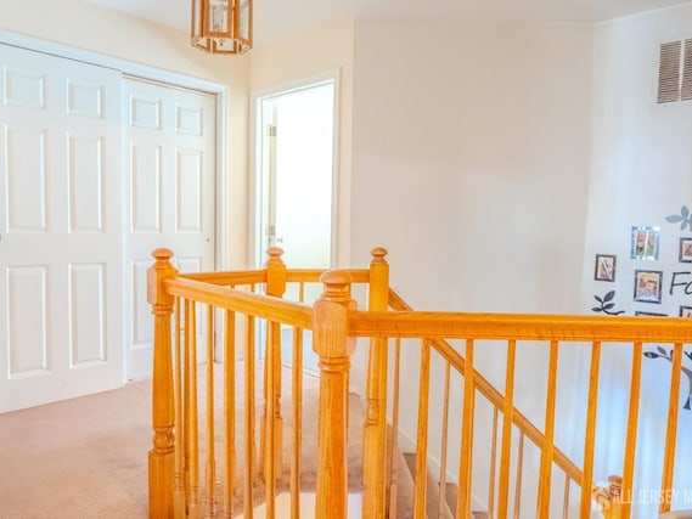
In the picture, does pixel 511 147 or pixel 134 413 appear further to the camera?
pixel 511 147

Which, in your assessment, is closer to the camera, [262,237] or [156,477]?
[156,477]

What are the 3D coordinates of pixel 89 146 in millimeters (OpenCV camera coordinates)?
(-1463, -645, 2720)

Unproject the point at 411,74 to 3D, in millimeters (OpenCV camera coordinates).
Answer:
(400, -1131, 2983)

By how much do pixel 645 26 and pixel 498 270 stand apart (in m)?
1.61

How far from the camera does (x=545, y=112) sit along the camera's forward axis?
3013mm

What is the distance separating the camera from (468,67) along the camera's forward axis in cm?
299

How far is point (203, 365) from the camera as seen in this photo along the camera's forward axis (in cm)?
339

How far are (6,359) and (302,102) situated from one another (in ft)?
11.0

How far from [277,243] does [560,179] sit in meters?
2.06

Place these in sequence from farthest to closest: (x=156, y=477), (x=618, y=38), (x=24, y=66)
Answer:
1. (x=618, y=38)
2. (x=24, y=66)
3. (x=156, y=477)

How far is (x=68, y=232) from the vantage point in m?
2.68

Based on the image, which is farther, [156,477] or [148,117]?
[148,117]

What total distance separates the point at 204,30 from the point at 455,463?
279 cm

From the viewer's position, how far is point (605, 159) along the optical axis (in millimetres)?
2983

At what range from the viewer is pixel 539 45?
117 inches

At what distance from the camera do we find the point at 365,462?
136 cm

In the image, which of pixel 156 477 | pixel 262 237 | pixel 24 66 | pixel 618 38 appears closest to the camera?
pixel 156 477

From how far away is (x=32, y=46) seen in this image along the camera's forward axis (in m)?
2.47

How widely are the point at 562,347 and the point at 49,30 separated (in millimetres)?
3441

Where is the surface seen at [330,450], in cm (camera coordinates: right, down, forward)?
(-4, 45, 114)

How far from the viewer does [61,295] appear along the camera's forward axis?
8.74 feet

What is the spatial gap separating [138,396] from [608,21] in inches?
139
